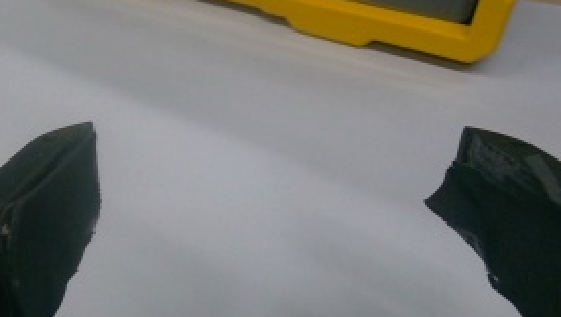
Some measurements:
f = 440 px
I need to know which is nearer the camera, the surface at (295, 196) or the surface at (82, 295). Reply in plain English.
The surface at (82, 295) is the nearer one.
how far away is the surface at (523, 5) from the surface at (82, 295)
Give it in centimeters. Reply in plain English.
Just about 36.3 cm.
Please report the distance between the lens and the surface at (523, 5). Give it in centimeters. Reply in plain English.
Somewhere near 35.2 cm.
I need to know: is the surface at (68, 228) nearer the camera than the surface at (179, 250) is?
yes
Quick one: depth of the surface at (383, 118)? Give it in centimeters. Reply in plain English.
That's 25.5 cm.
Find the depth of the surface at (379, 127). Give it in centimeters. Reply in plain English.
Maybe 25.0 cm.
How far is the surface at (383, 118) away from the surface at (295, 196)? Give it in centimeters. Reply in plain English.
I'd say 7.7 cm.
